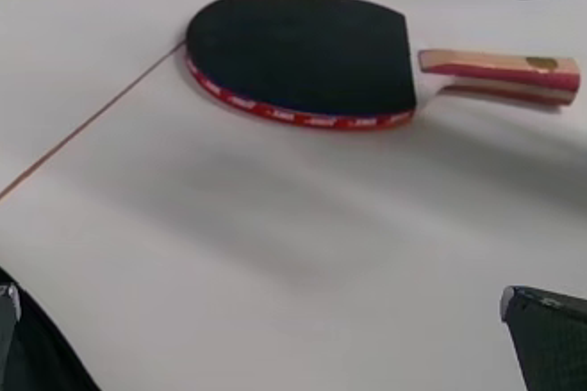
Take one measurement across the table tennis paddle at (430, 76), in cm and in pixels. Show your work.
Physical size ≈ 24.3 cm
Edges: (185, 41), (574, 97)
Size in the image = √((574 - 185)² + (97 - 41)²) = 393 px
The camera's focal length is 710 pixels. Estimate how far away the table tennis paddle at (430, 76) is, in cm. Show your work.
Depth = focal length × physical size / size in the image = 710 × 24.3 / 393 = 43.9 cm
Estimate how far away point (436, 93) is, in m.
0.44
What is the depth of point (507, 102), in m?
0.44
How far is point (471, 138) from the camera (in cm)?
41.1
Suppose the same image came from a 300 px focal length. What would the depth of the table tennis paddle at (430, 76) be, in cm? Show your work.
Depth = focal length × physical size / size in the image = 300 × 24.3 / 393 = 18.5 cm
